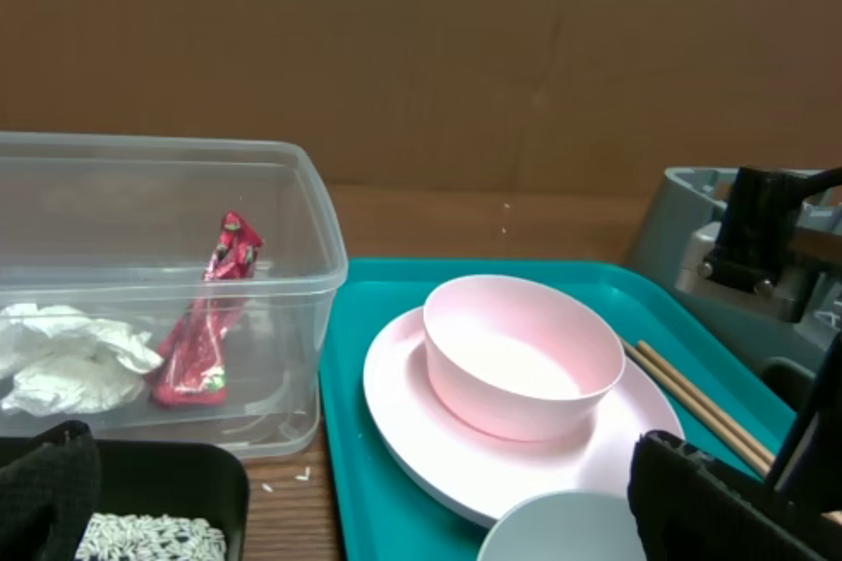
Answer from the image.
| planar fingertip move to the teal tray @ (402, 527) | 1.7 centimeters to the right and 16.4 centimeters down |
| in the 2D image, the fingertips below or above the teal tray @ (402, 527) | above |
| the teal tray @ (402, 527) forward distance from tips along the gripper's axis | 11.2 centimeters |
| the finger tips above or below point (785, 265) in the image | below |
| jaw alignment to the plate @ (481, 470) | 6.1 centimeters to the right and 15.9 centimeters down |
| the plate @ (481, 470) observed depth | 29.4 centimeters |
